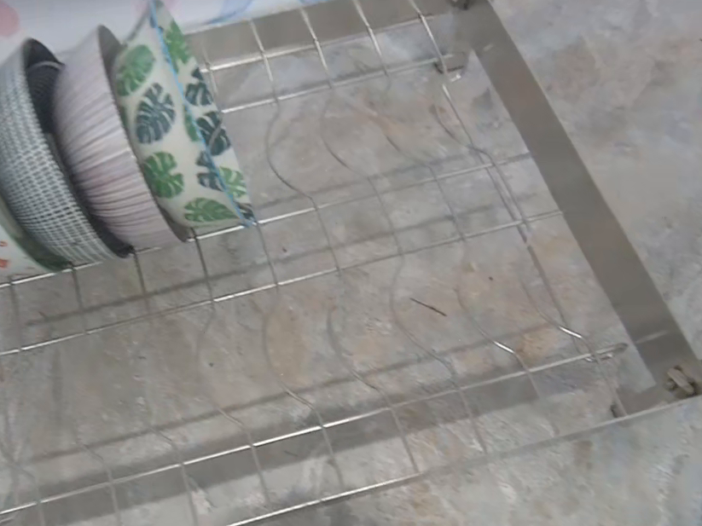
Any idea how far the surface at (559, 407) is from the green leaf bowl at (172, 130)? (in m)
The distance is about 0.27 meters.

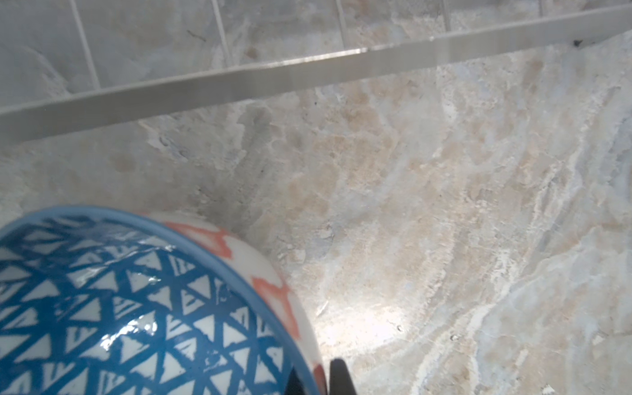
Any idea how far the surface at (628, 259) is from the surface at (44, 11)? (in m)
The distance is about 0.32 meters.

